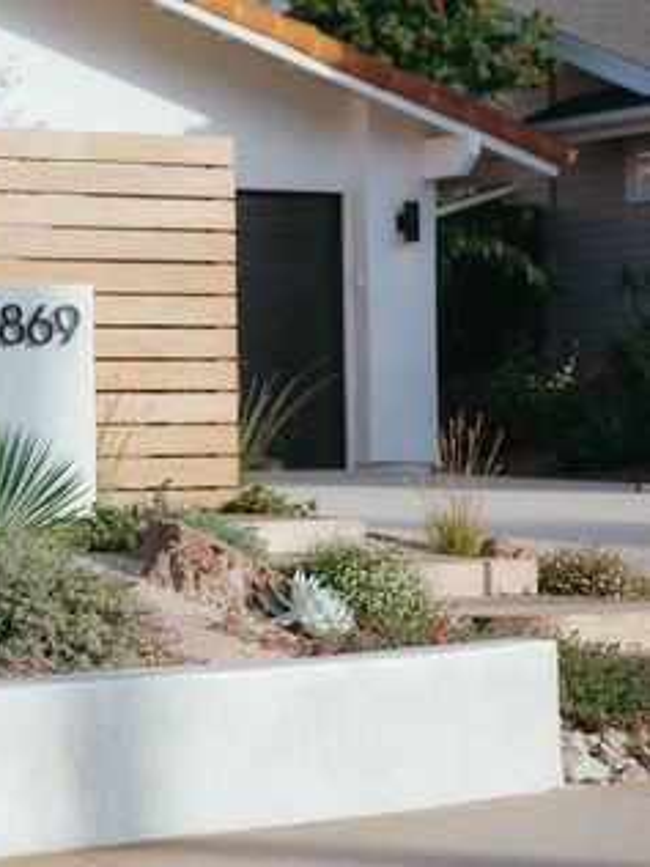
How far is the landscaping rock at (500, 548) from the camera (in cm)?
1230.5
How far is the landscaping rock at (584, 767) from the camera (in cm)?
927.3
